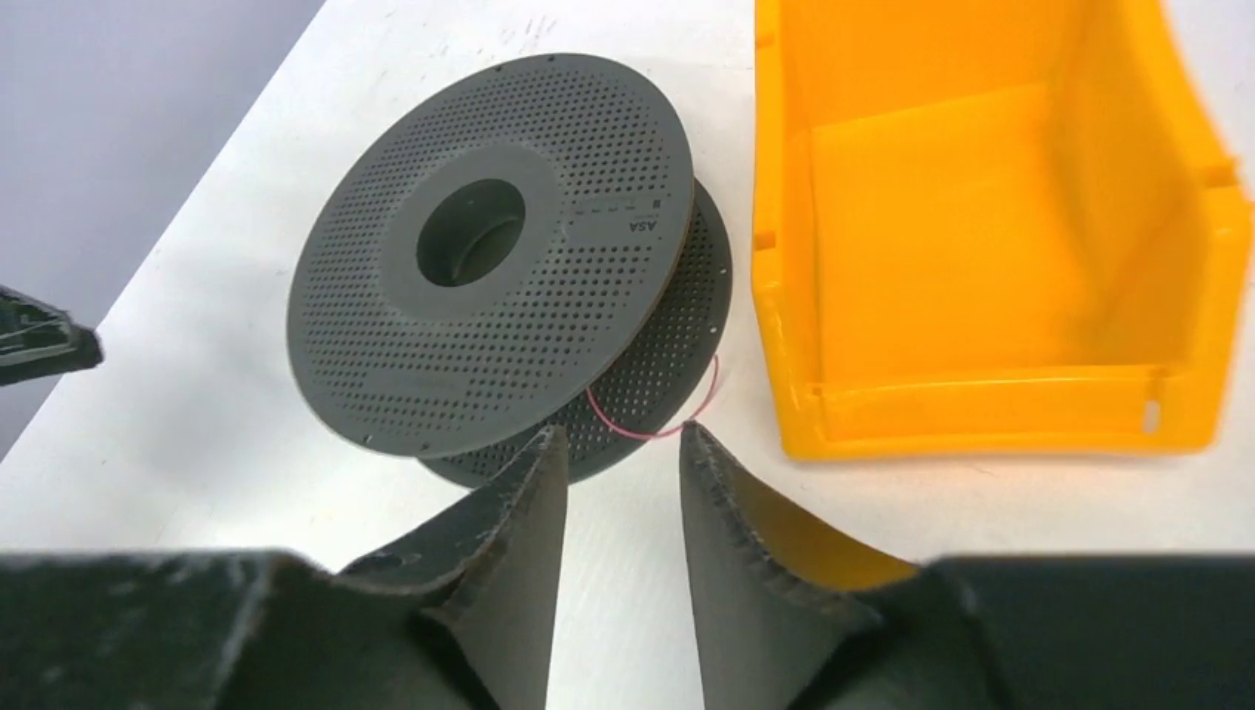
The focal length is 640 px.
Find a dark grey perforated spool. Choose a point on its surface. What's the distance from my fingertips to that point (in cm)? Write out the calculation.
Where the fingertips would meet: pixel (623, 437), depth ~ 14.9 cm
Dark grey perforated spool: pixel (446, 340), depth ~ 25.0 cm
Ahead = object depth - fingertip depth = 25.0 - 14.9 = 10.1 cm
Right of the fingertips ~ -7.0 cm
Down from the fingertips ~ -2.6 cm
Straight-line distance = sqrt(ahead**2 + right**2 + down**2) = sqrt(10.1**2 + (-7.0)**2 + (-2.6)**2) = 12.6 cm
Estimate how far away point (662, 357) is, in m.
0.285
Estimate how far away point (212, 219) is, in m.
0.486
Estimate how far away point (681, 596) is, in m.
0.243
